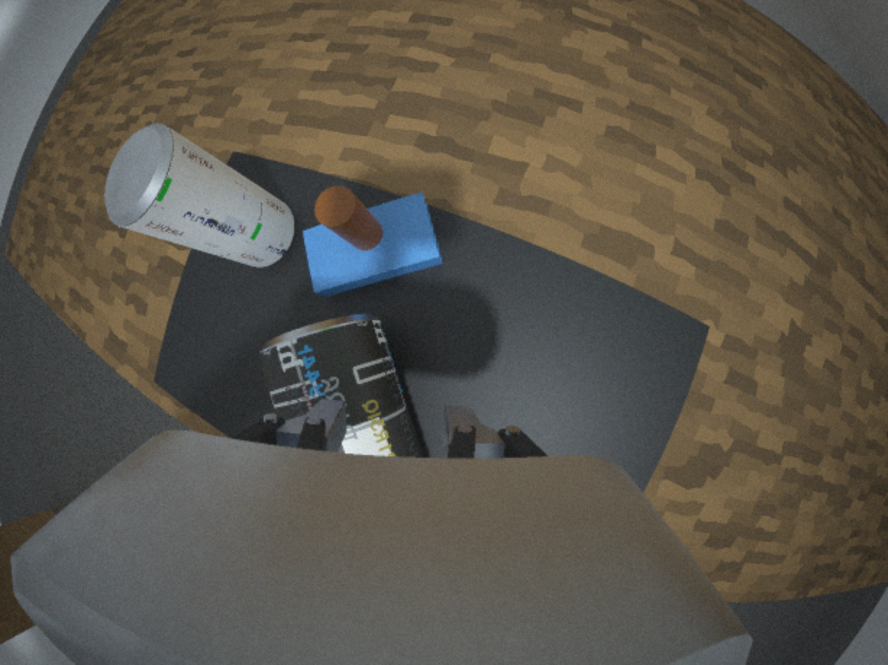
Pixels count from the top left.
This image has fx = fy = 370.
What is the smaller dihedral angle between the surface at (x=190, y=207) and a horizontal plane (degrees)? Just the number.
90
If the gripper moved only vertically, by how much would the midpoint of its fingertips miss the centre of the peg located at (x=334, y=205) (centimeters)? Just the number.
10
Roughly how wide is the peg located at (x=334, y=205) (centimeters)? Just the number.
2
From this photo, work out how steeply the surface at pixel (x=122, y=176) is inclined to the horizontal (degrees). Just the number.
0
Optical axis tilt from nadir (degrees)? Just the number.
5
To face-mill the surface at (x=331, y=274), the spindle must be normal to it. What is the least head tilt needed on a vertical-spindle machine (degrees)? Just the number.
0
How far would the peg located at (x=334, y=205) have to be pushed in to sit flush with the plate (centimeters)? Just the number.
5
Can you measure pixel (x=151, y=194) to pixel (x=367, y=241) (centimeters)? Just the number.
12
